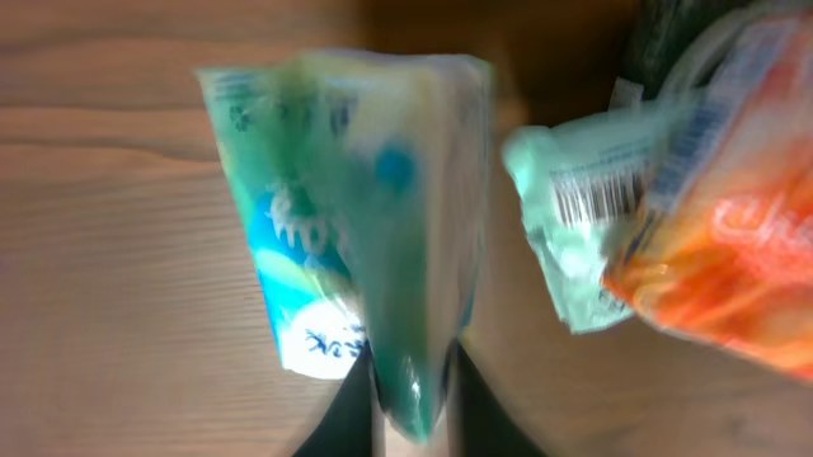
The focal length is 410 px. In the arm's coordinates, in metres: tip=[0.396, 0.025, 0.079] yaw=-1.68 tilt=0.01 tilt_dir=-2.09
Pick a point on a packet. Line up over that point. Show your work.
Packet: at (709, 272)
Spot straight below the gripper: (401, 219)
Error right in the image ≈ 0.071 m
Error up in the image ≈ 0.022 m, after correcting for the viewing angle (in raw pixels, the point is below the landing spot)
Image right, in the arm's axes = (cos(yaw), sin(yaw)) = (cos(-1.68), sin(-1.68)) = (-0.109, -0.994)
Image up, in the arm's axes = (-sin(yaw), cos(yaw)) = (0.994, -0.109)
Move = error right * image right + error up * image up = 0.071 * (-0.109, -0.994) + 0.022 * (0.994, -0.109) = (0.014, -0.073) m
Goal = tip + move = (0.396, 0.025) + (0.014, -0.073) = (0.410, -0.048) m
Distance to move = sqrt(0.014^2 + (-0.073)^2) = 0.074 m
Lined up before moving (within 0.02 m)? 0.074 >= 0.02, so no
